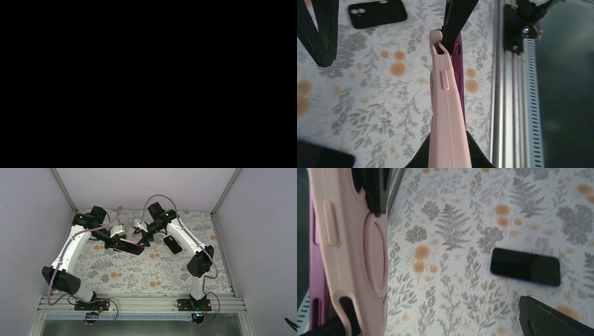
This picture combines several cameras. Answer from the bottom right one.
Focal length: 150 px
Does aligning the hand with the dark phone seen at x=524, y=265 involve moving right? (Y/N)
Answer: Y
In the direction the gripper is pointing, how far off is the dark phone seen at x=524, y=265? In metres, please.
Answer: 0.229 metres
